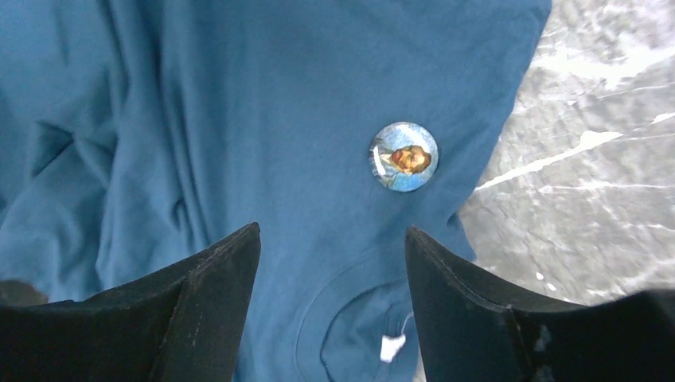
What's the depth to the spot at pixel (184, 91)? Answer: Approx. 22.0 centimeters.
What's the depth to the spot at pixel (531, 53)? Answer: Approx. 20.2 centimeters.
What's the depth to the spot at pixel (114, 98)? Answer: Approx. 22.7 centimeters.
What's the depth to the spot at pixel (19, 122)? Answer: Approx. 26.5 centimeters.
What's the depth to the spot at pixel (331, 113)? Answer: Approx. 22.6 centimeters.
